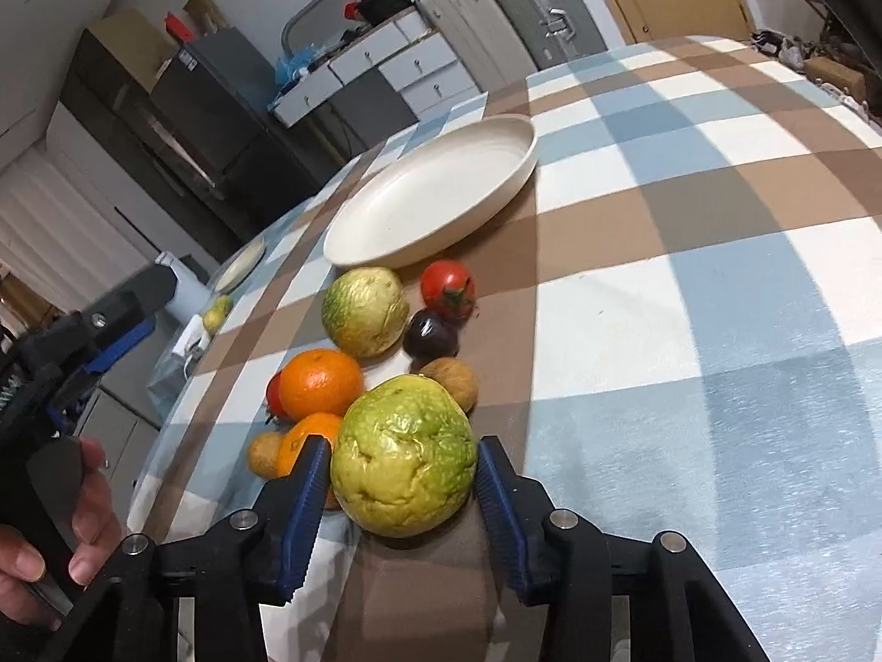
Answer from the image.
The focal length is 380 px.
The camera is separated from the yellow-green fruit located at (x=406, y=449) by 0.105 m.
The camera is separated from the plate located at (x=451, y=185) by 0.297 m.
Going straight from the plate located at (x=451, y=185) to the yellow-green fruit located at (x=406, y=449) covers 0.258 m.
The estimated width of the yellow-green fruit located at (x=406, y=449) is 0.047 m.
